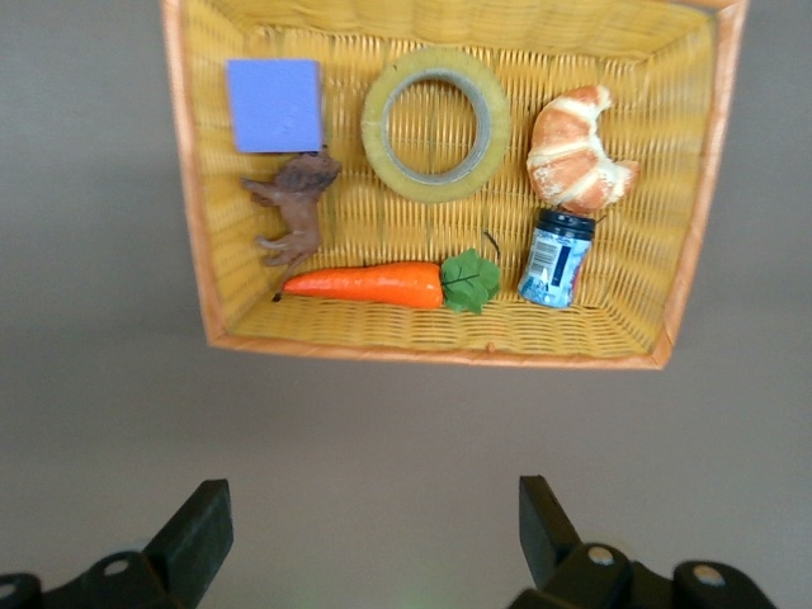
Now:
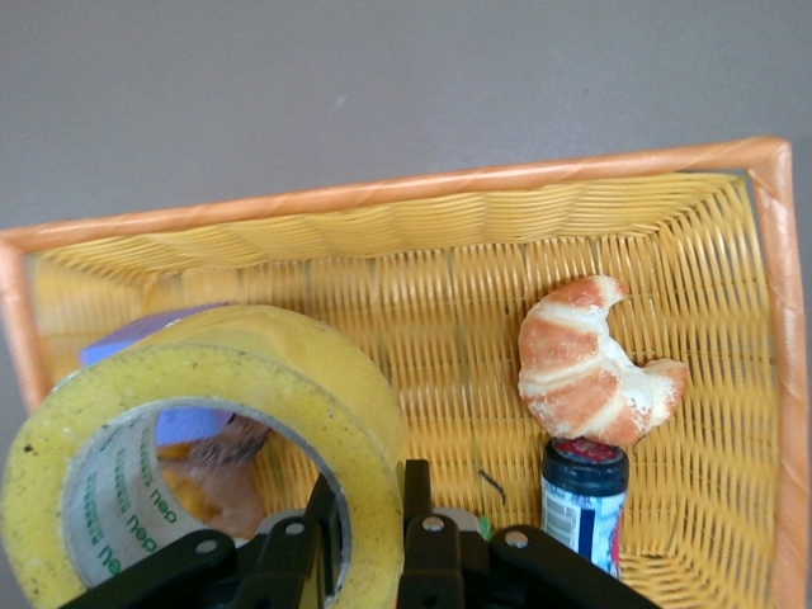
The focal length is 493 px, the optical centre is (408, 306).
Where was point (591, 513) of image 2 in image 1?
[568, 249]
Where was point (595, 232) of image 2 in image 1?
[604, 54]
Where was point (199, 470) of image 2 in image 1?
[282, 193]
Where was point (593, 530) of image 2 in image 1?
[566, 262]
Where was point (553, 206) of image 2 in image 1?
[586, 18]
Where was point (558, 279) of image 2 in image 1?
[570, 88]
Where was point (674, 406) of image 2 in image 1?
[628, 188]
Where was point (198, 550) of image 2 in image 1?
on the gripper
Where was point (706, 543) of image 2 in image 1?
[627, 294]
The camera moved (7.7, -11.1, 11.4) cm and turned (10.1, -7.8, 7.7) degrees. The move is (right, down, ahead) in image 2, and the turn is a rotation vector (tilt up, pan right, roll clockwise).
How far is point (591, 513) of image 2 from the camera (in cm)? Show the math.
In image 1: (568, 249)
Lens distortion: small
Without the rotation = (568, 249) rotated by (-10.1, 7.8, -7.7) degrees = (640, 309)
Shift in y = 309 - 513 = -204 px
Pixels from centre = 309 - 306 = 3 px
Depth = (focal length × move down - pixels from centre × move ahead) / shift = (493 × (-11.1) - 3 × 11.4) / (-204) = (-5472.3 - 34.2) / (-204) = -5506.5 / (-204) = 27.0 cm
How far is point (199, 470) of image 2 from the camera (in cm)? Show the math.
In image 1: (282, 193)
Lens distortion: small
Without the rotation = (282, 193) rotated by (-10.1, 7.8, -7.7) degrees = (346, 296)
Shift in y = 296 - 470 = -174 px
Pixels from centre = 296 - 306 = -10 px
Depth = (focal length × move down - pixels from centre × move ahead) / shift = (493 × (-11.1) - (-10) × 11.4) / (-174) = (-5472.3 - (-114)) / (-174) = -5358.3 / (-174) = 30.8 cm
